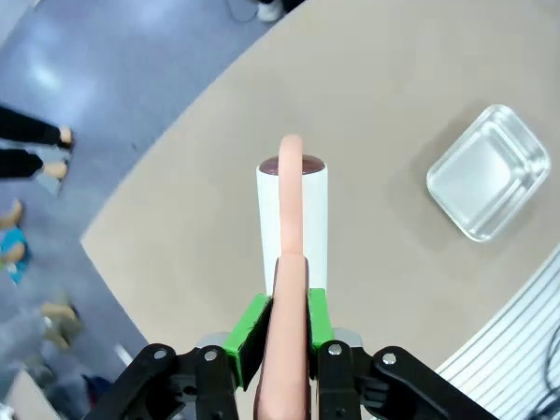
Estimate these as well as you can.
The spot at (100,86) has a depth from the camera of 65 inches.
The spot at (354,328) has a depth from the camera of 19 inches.
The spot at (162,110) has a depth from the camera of 61 inches.
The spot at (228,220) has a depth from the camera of 21 inches.
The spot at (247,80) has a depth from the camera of 21 inches.
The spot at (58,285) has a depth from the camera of 65 inches.
